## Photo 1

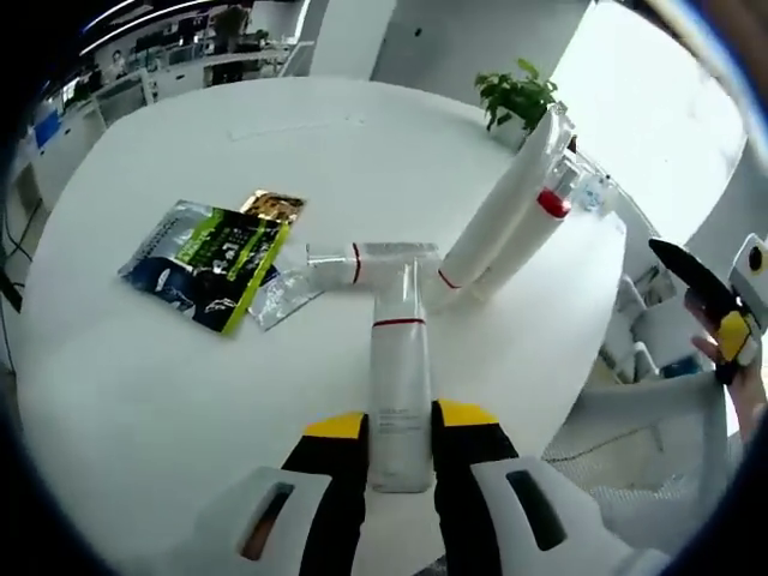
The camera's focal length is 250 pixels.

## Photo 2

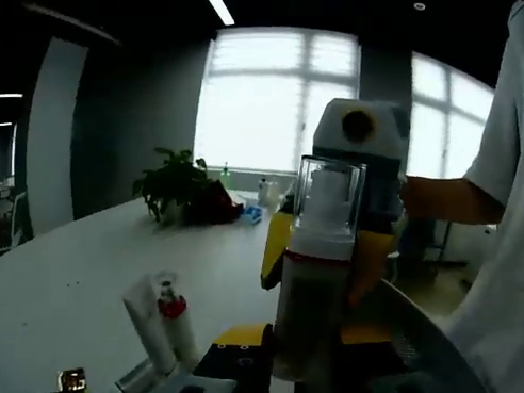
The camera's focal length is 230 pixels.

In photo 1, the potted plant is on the right.
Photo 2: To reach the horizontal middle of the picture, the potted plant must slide right.
